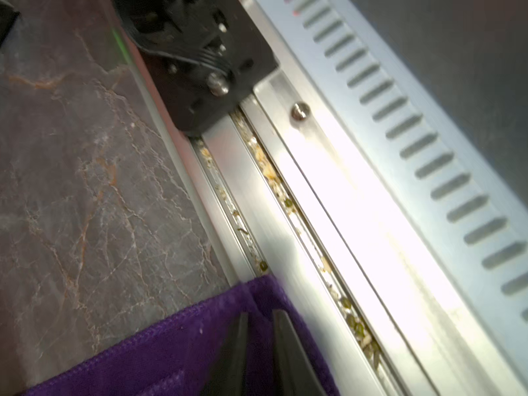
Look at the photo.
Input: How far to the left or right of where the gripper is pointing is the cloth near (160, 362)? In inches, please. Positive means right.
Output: -2.2
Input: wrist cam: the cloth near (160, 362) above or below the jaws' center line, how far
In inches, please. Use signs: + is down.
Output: 1.9
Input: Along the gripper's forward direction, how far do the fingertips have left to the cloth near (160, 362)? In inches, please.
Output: 0.4
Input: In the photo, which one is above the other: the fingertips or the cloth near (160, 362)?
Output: the fingertips
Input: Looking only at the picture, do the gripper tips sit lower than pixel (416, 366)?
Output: no
